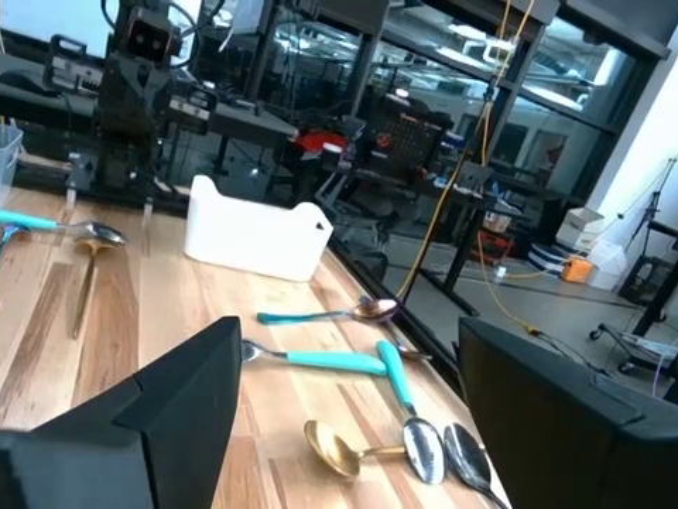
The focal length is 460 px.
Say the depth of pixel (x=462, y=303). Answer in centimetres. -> Its depth is about 331.7 cm.
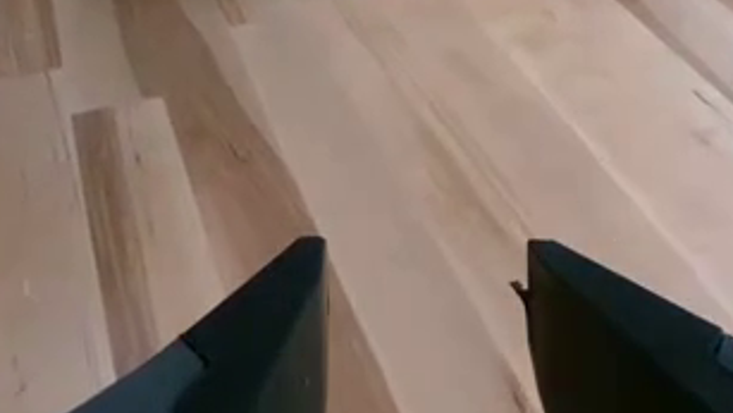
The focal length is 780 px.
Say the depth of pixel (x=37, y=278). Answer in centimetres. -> Its depth is about 30.4 cm.
